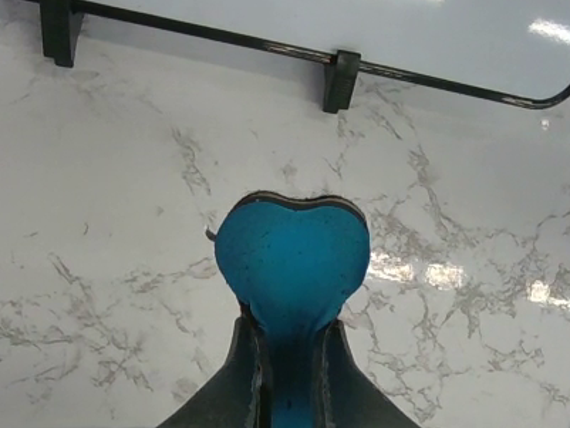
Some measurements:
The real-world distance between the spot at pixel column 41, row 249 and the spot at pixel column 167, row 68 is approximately 0.118m.
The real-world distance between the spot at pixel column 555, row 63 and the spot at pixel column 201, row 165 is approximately 0.212m.
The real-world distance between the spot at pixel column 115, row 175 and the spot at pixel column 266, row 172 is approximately 0.082m.
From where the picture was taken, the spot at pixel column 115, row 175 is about 0.300m away.
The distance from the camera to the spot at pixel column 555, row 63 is 0.324m.
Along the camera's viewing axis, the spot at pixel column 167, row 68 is 0.316m out.
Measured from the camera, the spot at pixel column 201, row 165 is 0.313m away.
